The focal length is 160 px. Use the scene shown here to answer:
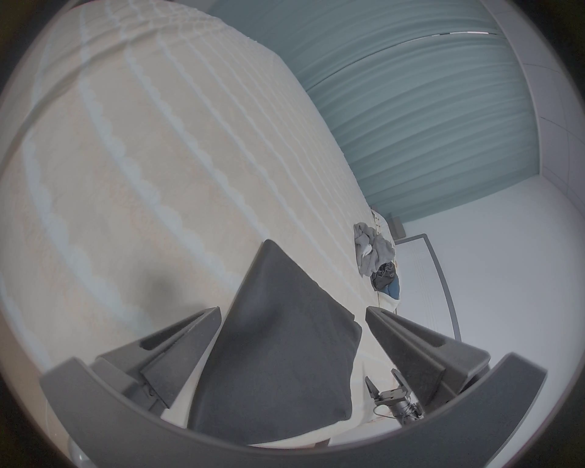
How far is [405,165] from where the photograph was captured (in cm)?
120.8

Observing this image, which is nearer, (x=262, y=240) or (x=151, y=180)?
(x=151, y=180)

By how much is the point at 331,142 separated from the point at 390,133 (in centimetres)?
74.7

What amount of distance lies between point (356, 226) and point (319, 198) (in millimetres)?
281

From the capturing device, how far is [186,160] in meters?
0.138

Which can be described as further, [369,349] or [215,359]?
[369,349]

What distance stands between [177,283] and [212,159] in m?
0.141

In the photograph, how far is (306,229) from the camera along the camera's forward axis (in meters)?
0.292

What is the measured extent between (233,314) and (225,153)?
0.188 m

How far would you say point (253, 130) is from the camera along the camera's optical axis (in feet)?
0.805

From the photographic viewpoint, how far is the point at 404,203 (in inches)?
56.95

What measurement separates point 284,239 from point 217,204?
0.356ft

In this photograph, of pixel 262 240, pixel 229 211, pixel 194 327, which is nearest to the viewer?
pixel 194 327

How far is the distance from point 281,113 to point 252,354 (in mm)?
508

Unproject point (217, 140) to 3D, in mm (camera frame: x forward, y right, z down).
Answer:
(176, -96, -122)

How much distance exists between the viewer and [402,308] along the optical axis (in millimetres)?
959

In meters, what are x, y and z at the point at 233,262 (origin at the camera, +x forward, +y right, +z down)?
(0.155, -0.060, 0.029)

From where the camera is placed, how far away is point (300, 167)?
13.92 inches

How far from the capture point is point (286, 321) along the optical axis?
172 millimetres

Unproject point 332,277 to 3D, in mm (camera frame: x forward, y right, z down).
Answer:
(329, 90, 93)

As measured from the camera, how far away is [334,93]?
101.9 cm

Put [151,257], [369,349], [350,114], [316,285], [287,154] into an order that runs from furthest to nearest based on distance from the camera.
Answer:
1. [350,114]
2. [369,349]
3. [287,154]
4. [316,285]
5. [151,257]

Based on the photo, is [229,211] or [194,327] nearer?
[194,327]
